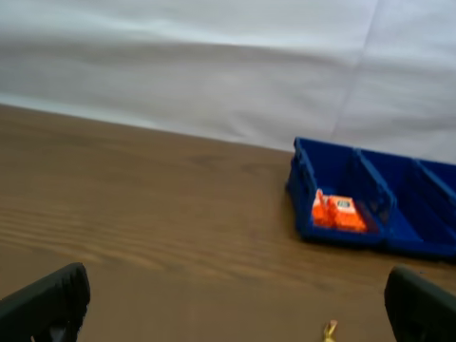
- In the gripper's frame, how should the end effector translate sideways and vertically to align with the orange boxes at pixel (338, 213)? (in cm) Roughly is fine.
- It's 12 centimeters to the right and 16 centimeters down in the gripper's frame.
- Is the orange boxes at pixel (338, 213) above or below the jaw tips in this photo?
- The orange boxes at pixel (338, 213) appears above the jaw tips in the photo.
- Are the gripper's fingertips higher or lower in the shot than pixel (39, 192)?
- In the shot, the gripper's fingertips appear lower than pixel (39, 192).
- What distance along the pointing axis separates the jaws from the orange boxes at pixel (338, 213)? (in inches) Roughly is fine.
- That'd be 11 inches.
